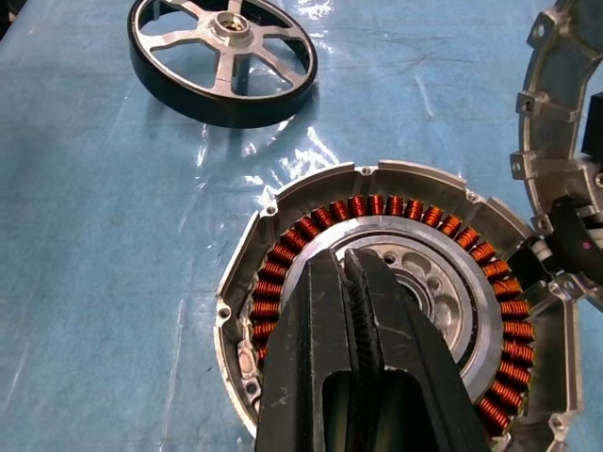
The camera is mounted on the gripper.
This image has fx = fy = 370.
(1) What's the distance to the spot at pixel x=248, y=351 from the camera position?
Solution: ~4.1 in
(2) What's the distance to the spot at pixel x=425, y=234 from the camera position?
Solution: ~4.5 in
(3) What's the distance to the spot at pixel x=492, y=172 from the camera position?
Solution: ~6.1 in
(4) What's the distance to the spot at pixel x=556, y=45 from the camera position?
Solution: ~3.5 in
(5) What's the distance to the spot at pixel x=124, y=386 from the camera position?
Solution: ~4.5 in
